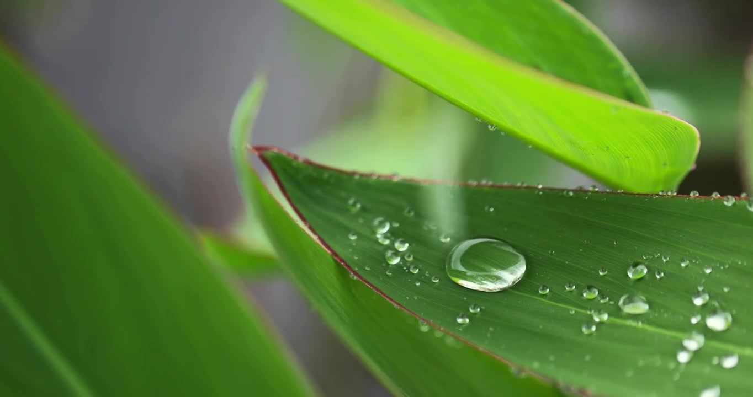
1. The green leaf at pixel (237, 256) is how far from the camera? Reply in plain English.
Close to 4.7 in.
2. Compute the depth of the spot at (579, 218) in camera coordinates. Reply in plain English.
It's 2.8 in away.
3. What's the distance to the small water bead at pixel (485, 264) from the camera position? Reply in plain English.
I'd estimate 2.8 in.
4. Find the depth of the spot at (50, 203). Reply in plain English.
The spot at (50, 203) sits about 3.4 in away.
